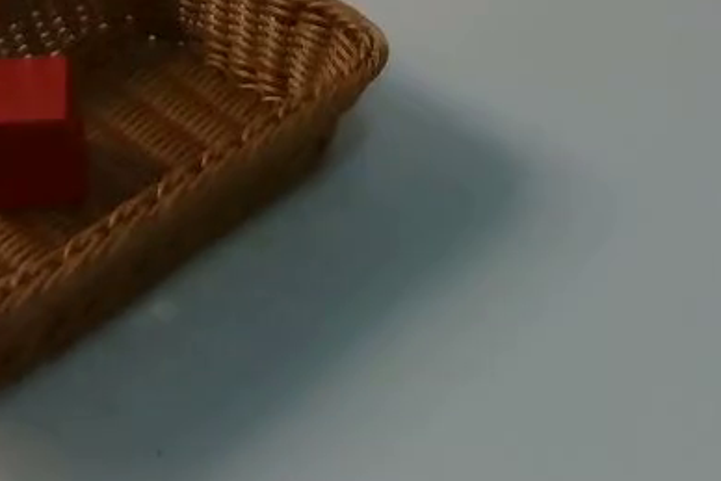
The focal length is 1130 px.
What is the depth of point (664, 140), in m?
0.611
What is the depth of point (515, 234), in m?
0.563
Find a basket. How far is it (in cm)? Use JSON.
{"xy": [145, 210], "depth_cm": 48.3}
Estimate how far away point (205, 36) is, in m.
0.634
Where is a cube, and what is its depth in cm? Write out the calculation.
Location: (17, 130)
Opposite edges: (14, 59), (26, 207)
Apparent size = sqrt((26 - 14)^2 + (207 - 59)^2) = 148 px
Real size ≈ 7.0 cm
Depth = focal length * real size / apparent size = 1130 * 7.0 / 148 = 53.4 cm
